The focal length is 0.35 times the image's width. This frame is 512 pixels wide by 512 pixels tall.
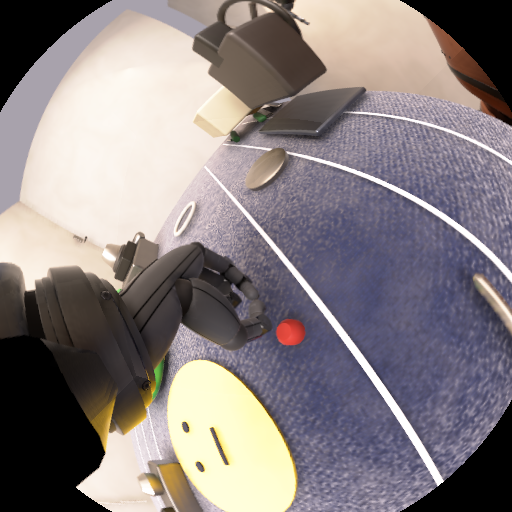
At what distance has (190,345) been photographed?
0.233 meters

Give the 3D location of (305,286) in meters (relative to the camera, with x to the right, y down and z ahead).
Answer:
(0.042, 0.026, 0.145)

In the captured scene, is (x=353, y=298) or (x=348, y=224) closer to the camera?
(x=353, y=298)

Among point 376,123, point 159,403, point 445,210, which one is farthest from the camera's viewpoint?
point 159,403

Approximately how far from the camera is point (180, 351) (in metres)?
0.247

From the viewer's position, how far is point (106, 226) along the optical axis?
128.2 centimetres

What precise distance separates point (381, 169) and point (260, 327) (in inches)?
7.15

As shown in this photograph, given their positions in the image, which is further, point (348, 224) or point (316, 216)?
point (316, 216)

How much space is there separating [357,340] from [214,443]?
205 millimetres

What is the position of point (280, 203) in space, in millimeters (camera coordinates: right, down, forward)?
(31, -67, 216)

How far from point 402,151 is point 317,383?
0.230m

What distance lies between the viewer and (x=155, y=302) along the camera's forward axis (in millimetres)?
59

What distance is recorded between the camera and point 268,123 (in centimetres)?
33.5

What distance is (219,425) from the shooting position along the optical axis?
13.1cm

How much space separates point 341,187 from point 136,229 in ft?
5.962

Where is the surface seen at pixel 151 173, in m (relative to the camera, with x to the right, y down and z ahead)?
(-0.904, -0.714, 1.231)

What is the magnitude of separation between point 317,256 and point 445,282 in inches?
4.37

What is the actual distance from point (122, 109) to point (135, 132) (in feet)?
0.876

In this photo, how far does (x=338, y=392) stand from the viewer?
9.0 centimetres

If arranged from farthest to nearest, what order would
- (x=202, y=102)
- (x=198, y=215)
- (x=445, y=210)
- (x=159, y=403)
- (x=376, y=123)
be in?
(x=202, y=102) > (x=198, y=215) > (x=159, y=403) > (x=376, y=123) > (x=445, y=210)

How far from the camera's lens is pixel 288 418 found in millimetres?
101

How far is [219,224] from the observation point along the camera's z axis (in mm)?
312

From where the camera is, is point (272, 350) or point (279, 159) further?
point (279, 159)
